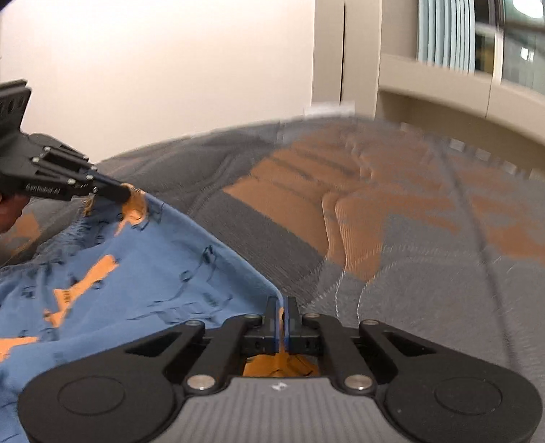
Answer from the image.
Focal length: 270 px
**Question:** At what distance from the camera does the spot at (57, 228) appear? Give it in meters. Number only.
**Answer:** 0.313

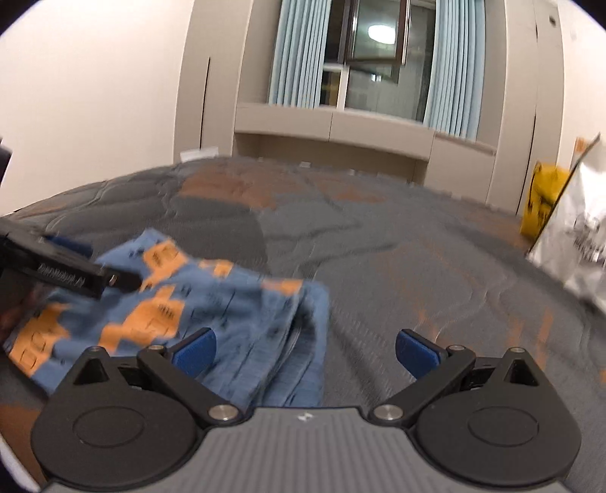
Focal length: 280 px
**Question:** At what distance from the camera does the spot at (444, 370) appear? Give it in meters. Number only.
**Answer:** 0.072

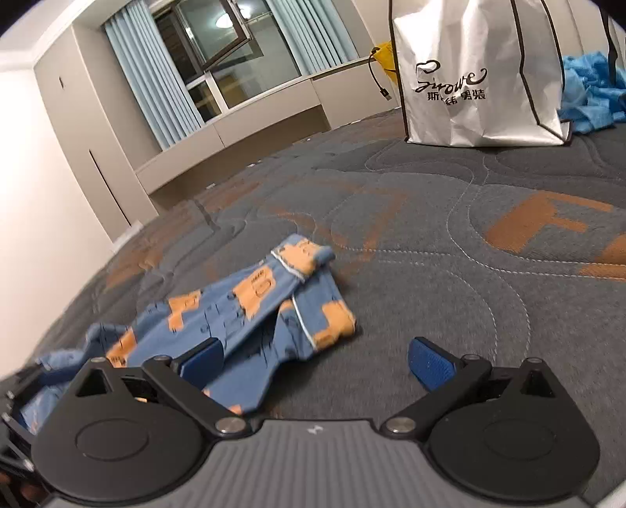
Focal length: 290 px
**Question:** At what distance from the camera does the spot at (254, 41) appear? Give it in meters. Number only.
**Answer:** 1.929

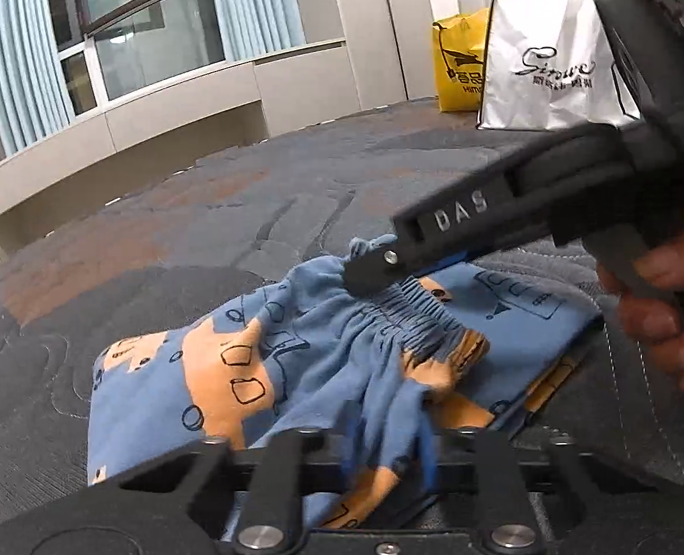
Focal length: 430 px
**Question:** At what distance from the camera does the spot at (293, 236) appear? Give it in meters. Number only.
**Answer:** 0.460

